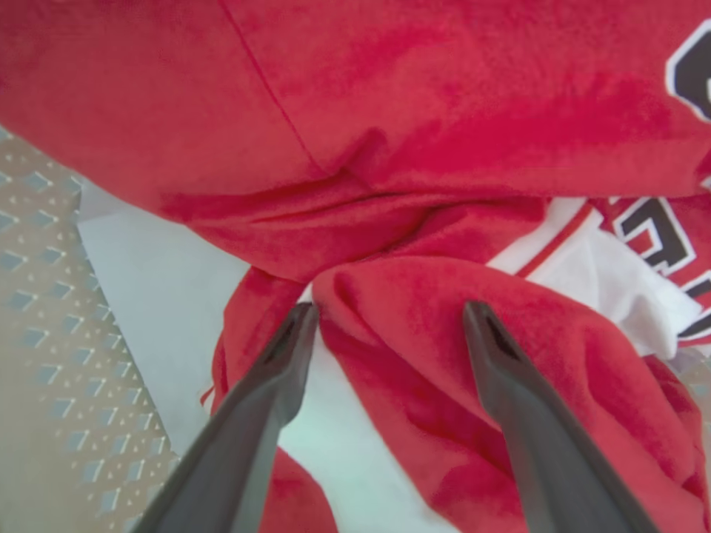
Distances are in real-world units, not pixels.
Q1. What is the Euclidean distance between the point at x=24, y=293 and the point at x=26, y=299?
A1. around 0.2 cm

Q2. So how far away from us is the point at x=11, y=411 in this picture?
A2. around 11.8 cm

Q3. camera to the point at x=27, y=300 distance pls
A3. around 13.3 cm

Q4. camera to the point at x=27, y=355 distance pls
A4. around 12.8 cm

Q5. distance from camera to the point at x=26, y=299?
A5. around 13.3 cm

